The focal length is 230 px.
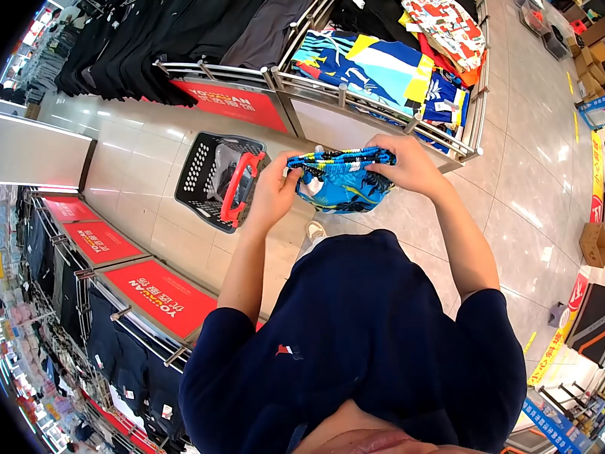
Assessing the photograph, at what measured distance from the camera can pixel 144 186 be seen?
1629 millimetres

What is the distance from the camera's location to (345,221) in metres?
1.415

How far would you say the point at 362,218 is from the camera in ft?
4.539

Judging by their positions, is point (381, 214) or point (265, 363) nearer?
point (265, 363)

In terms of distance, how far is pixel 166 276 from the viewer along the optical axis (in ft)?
4.523

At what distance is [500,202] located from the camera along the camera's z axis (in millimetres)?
1253

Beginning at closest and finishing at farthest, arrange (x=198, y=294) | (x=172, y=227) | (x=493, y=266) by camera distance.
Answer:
(x=493, y=266) → (x=198, y=294) → (x=172, y=227)

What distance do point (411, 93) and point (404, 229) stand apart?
921 mm

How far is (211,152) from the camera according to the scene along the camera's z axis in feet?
3.888

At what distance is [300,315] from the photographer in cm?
31.9

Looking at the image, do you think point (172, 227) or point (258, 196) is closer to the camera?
point (258, 196)

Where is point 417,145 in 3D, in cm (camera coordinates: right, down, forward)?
(16.6, -12.2, 29.7)

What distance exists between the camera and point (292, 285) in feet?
1.391

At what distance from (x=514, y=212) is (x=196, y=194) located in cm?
216.2

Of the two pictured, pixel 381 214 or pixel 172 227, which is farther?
pixel 172 227

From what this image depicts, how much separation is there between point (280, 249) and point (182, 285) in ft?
2.345

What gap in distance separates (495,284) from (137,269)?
5.639 ft

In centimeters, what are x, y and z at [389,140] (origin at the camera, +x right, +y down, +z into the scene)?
(12.5, -12.6, 30.6)

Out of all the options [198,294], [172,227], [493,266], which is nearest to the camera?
[493,266]

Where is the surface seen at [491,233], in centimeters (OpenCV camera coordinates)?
(136.3, 4.4, 128.4)

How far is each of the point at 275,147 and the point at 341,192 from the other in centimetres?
132.3

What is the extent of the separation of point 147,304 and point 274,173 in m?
1.106

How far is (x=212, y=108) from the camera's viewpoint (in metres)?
1.185
